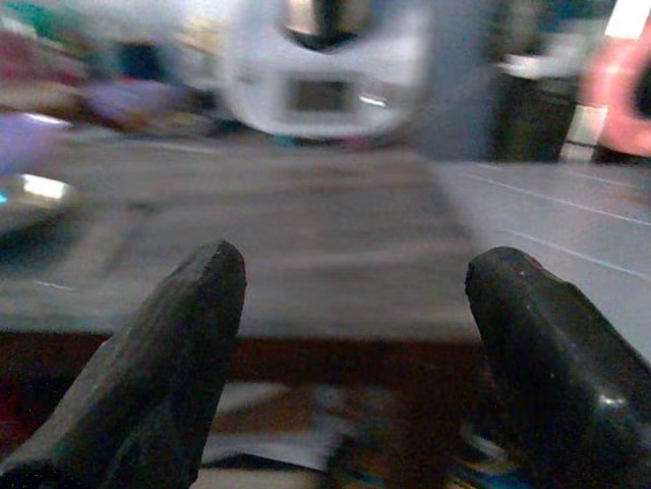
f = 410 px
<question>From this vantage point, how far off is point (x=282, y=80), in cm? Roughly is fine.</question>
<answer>56 cm</answer>
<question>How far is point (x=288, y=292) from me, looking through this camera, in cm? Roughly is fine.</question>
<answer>25 cm</answer>
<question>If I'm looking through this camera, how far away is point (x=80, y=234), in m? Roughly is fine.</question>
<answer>0.31 m</answer>
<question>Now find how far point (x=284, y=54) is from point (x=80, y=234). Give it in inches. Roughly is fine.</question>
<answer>15 in</answer>
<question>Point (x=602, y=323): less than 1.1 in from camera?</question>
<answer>no</answer>
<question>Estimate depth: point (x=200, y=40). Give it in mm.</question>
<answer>770 mm</answer>
